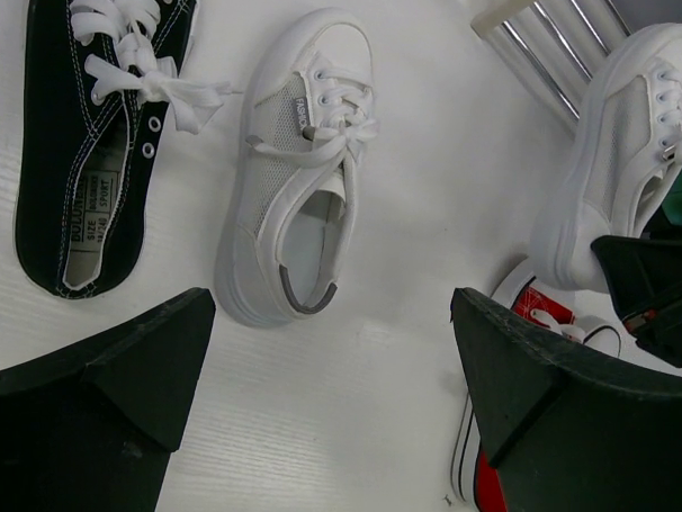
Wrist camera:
Input: whats the distance to the black shoe located at (93, 128) from the gripper fingers
In cm, please. No need to be exact.
Output: 15
Input: The silver rod located at (514, 36): left or right of the hand?
Output: right
Input: How much further along its pointing direction must the tool tip go to reach the level of the silver rod located at (514, 36)? In cm, please. No need to be exact.
Output: 39
Input: how far ahead of the gripper tips is the white sneaker located at (636, 140) along its axis
In cm, please. No need to be exact.
Output: 18
Input: Measure the sideways offset of the white sneaker located at (636, 140) from the jaws. In cm, please. No need to be exact.
Output: 22 to the right
